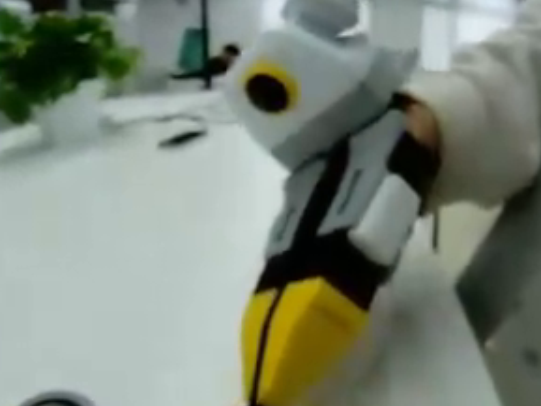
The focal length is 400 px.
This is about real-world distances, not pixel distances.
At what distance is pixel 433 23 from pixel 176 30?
3.300 meters

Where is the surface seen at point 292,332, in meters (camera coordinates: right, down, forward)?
(0.008, 0.043, 0.127)

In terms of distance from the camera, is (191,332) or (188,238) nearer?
(191,332)

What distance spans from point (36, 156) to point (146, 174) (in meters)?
0.334

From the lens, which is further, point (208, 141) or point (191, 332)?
point (208, 141)

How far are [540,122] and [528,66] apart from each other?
0.039m

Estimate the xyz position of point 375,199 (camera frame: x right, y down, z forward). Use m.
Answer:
(0.038, -0.002, 0.143)

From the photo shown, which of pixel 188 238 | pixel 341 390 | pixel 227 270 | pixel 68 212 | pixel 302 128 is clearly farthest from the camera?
pixel 68 212

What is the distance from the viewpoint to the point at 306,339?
127mm

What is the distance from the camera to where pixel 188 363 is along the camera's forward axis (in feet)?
0.581

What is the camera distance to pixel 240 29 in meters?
4.814

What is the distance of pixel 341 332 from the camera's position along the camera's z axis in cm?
13.1

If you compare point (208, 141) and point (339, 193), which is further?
point (208, 141)

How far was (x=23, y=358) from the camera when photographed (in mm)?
170

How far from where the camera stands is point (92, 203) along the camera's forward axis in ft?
1.294

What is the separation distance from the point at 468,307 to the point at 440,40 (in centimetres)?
534.9

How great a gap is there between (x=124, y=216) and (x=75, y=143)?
487 mm

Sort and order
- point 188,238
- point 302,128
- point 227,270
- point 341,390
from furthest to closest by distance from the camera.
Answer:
point 188,238 > point 227,270 > point 302,128 > point 341,390

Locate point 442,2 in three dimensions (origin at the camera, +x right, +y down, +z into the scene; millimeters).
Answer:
(2275, -2733, 4493)

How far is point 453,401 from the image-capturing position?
0.498ft

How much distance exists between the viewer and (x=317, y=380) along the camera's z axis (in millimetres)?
127

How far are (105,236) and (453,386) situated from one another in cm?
28.1

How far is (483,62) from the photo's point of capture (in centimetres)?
22.6
